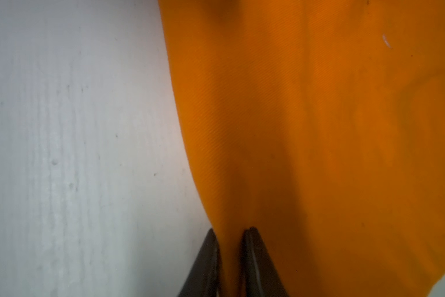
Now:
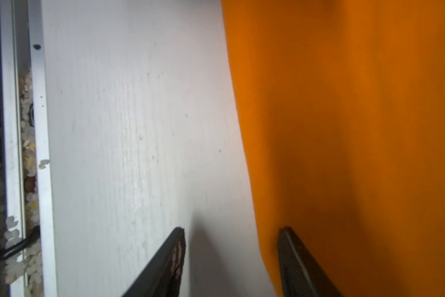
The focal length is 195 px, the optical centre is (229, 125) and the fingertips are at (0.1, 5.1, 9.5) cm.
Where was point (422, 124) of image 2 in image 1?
[338, 147]
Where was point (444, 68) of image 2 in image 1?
[355, 101]
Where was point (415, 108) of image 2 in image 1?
[334, 133]
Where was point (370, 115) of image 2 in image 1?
[299, 139]
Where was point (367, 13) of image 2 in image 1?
[299, 49]
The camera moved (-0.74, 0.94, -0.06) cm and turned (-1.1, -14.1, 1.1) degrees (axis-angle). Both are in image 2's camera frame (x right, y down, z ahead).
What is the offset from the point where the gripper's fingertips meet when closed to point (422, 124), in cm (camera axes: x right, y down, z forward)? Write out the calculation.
Same point in image 1: (338, 147)
Lens distortion: small, but non-square pixels can throw off triangulation
Estimated depth ≈ 11.0 cm
Right of the camera = (x − centre x) × depth ÷ focal length = (422 − 229) × 11.0 ÷ 195 = 10.9 cm
Down from the camera = (y − centre y) × depth ÷ focal length = (124 − 125) × 11.0 ÷ 195 = -0.1 cm
Offset = (right, down, depth) − fingertips = (10.9, -0.1, 11.0) − (0.1, 5.1, 9.5) = (10.8, -5.2, 1.5) cm
Between the fingers? no
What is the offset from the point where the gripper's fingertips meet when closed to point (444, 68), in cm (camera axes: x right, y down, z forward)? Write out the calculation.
Same point in image 1: (355, 101)
Lens distortion: small, but non-square pixels can throw off triangulation
Estimated depth ≈ 11.1 cm
Right of the camera ≈ 12.3 cm
Down from the camera ≈ -3.0 cm
Offset = (right, down, depth) − fingertips = (12.3, -3.0, 11.1) − (0.1, 5.1, 9.5) = (12.2, -8.1, 1.6) cm
Between the fingers? no
